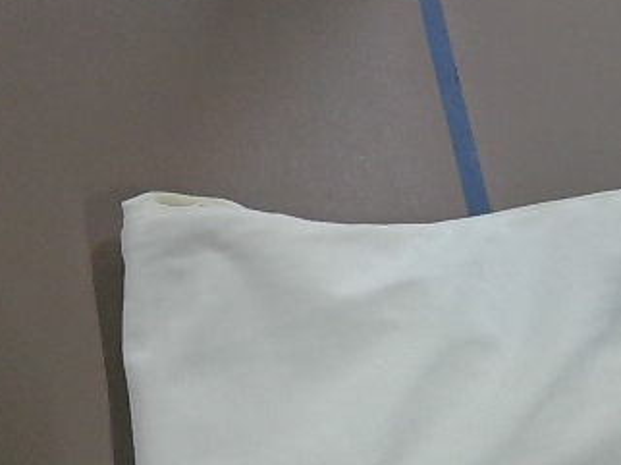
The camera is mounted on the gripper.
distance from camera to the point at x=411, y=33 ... 38.7 centimetres
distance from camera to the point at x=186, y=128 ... 34.0 centimetres
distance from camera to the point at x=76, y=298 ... 30.1 centimetres
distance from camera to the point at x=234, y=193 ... 33.4 centimetres
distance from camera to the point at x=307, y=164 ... 34.8 centimetres
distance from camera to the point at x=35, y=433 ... 27.9 centimetres
